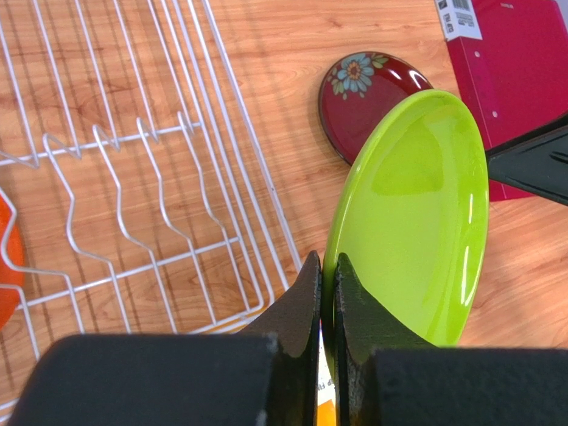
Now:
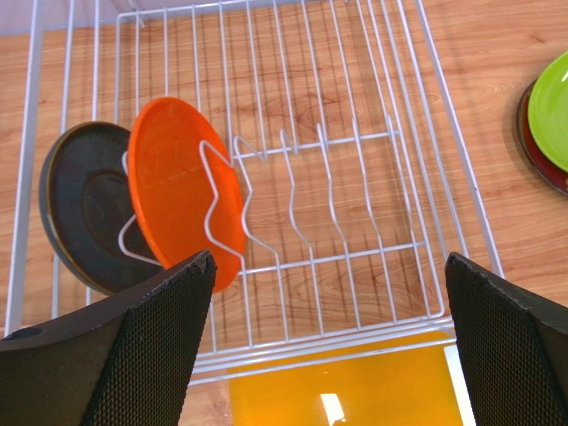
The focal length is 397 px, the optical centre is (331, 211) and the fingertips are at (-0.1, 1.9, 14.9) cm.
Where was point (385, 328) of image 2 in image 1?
[204, 331]
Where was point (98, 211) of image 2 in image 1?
out of view
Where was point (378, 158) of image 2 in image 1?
[182, 151]
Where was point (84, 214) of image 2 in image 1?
out of view
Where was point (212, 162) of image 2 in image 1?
out of view
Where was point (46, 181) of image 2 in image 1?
out of view
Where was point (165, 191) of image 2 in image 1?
out of view
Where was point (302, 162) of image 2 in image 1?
[90, 162]
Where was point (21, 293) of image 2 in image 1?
out of view
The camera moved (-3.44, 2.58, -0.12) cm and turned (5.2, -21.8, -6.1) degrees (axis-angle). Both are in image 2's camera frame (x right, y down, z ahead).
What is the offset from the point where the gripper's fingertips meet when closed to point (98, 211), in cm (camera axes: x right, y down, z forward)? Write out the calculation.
In image 1: out of view, so can't triangulate
Depth ≈ 28.5 cm
Right of the camera ≈ -16.9 cm
Down from the camera ≈ 0.0 cm
Offset = (right, down, depth) - fingertips = (-16.9, 0.0, 28.5) - (-0.1, 1.9, 14.9) = (-16.8, -1.9, 13.6) cm
Between the fingers? no
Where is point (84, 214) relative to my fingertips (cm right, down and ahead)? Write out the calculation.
In image 1: out of view, so can't triangulate
Depth ≈ 27.3 cm
Right of the camera ≈ -17.2 cm
Down from the camera ≈ 0.2 cm
Offset = (right, down, depth) - fingertips = (-17.2, 0.2, 27.3) - (-0.1, 1.9, 14.9) = (-17.1, -1.7, 12.4) cm
Between the fingers? no
